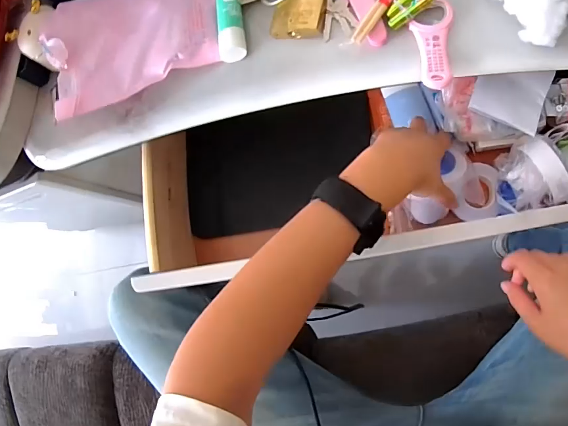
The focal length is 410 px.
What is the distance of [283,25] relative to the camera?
0.364m

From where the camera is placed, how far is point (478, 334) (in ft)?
1.638

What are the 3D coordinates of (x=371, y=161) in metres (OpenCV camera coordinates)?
(0.065, -0.039, 0.302)

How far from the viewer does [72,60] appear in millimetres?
388

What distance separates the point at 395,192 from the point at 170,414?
0.220 m

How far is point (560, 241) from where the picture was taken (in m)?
0.503

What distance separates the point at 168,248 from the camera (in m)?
0.474

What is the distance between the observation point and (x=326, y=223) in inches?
10.78

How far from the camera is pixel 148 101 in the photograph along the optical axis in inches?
16.20

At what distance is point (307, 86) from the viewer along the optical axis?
0.366m

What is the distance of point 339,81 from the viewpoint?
1.170 feet

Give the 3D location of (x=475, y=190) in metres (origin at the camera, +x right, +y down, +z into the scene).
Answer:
(0.203, -0.025, 0.399)

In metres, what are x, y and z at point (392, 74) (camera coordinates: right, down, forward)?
(0.092, -0.125, 0.341)

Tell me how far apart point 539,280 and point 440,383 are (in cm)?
28.8

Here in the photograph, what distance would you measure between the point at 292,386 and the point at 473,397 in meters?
0.213
